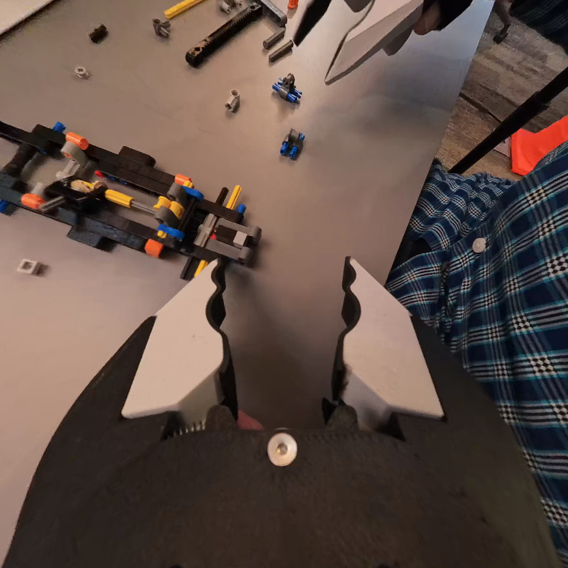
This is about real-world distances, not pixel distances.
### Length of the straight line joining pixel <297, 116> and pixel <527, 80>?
The real-world distance between pixel <297, 116> and pixel <527, 80> is approximately 222.7 cm.

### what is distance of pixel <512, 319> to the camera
The camera sees pixel <512, 319> at a depth of 13.0 cm.

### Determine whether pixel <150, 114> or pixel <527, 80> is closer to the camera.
Of pixel <150, 114> and pixel <527, 80>, the lower depth value goes to pixel <150, 114>.

